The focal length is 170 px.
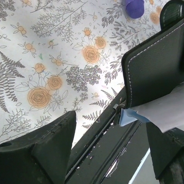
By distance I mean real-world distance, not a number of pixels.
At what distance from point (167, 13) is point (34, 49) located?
11.15 inches

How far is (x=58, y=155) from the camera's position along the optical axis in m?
0.104

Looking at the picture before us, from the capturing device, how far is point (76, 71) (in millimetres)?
359

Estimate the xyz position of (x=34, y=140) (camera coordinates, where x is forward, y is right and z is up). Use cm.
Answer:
(8.4, -2.8, -2.4)

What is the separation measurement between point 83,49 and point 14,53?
0.134 metres

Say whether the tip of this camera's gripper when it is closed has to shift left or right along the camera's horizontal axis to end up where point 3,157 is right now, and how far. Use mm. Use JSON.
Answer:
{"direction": "left", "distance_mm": 44}

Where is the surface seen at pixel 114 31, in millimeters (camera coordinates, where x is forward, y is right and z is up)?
(416, 58, 154)

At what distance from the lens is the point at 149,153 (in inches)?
15.47

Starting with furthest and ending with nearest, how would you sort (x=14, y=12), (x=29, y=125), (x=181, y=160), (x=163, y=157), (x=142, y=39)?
(x=142, y=39) > (x=14, y=12) > (x=29, y=125) > (x=163, y=157) > (x=181, y=160)

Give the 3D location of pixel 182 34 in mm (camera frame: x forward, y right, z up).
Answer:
(108, 63, 40)

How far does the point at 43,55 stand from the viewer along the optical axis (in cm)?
33.7

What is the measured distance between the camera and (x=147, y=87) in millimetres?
115

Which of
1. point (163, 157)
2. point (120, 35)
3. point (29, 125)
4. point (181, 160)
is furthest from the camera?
point (120, 35)

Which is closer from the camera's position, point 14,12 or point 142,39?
point 14,12

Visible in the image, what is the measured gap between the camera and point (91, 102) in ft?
1.179

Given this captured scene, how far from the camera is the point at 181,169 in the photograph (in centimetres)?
6.7

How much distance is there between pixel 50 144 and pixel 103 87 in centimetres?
29.3

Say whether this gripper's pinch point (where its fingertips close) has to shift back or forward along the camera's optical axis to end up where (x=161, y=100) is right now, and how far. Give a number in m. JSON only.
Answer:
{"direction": "back", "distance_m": 0.023}

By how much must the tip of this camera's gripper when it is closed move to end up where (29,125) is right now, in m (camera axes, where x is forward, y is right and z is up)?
(0.159, -0.126, -0.039)

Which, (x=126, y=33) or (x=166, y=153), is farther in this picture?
(x=126, y=33)

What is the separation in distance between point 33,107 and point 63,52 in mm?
126

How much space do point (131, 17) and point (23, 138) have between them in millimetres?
436

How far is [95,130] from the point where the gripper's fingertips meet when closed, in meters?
0.216

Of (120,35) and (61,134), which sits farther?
(120,35)

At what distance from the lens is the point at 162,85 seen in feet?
0.400

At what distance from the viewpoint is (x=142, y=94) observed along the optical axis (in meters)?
0.117

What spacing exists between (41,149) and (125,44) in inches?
15.36
